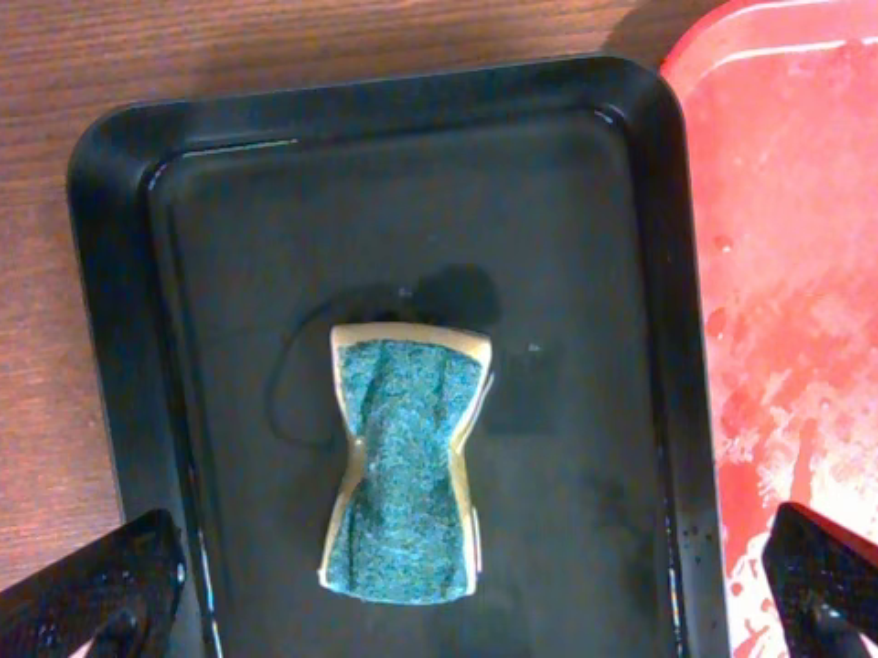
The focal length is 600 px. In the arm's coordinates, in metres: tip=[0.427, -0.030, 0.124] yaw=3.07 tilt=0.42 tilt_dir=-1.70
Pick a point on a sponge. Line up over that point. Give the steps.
Sponge: at (401, 547)
Where the gripper would land: (469, 418)
Offset right in the image ≈ -0.023 m
Offset up in the image ≈ -0.044 m
Image right, in the arm's axes = (cos(yaw), sin(yaw)) = (cos(3.07), sin(3.07)) = (-0.997, 0.072)
Image up, in the arm's axes = (-sin(yaw), cos(yaw)) = (-0.072, -0.997)
Move = offset right * image right + offset up * image up = -0.023 * (-0.997, 0.072) + (-0.044) * (-0.072, -0.997) = (0.026, 0.042) m
Goal = tip + move = (0.427, -0.030) + (0.026, 0.042) = (0.453, 0.012) m
Length of the move = sqrt(0.026^2 + 0.042^2) = 0.049 m
Lined up before moving (within 0.02 m)? 0.049 >= 0.02, so no
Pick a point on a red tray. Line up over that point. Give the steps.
Red tray: at (873, 108)
Where the gripper would land: (469, 418)
Offset right in the image ≈ 0.155 m
Offset up in the image ≈ 0.115 m
Image right, in the arm's axes = (cos(yaw), sin(yaw)) = (cos(3.07), sin(3.07)) = (-0.997, 0.072)
Image up, in the arm's axes = (-sin(yaw), cos(yaw)) = (-0.072, -0.997)
Move = offset right * image right + offset up * image up = 0.155 * (-0.997, 0.072) + 0.115 * (-0.072, -0.997) = (-0.163, -0.103) m
Goal = tip + move = (0.427, -0.030) + (-0.163, -0.103) = (0.264, -0.133) m
Length of the move = sqrt((-0.163)^2 + (-0.103)^2) = 0.193 m
Lined up before moving (within 0.02 m)? 0.193 >= 0.02, so no
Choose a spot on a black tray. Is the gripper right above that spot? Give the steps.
Black tray: at (463, 200)
Where the gripper would land: (469, 418)
Offset right in the image ≈ -0.003 m
Offset up in the image ≈ 0.077 m
Image right, in the arm's axes = (cos(yaw), sin(yaw)) = (cos(3.07), sin(3.07)) = (-0.997, 0.072)
Image up, in the arm's axes = (-sin(yaw), cos(yaw)) = (-0.072, -0.997)
Move = offset right * image right + offset up * image up = -0.003 * (-0.997, 0.072) + 0.077 * (-0.072, -0.997) = (-0.003, -0.077) m
Goal = tip + move = (0.427, -0.030) + (-0.003, -0.077) = (0.424, -0.107) m
Length of the move = sqrt((-0.003)^2 + (-0.077)^2) = 0.077 m
Lined up (within 0.02 m)? 0.077 >= 0.02, so no
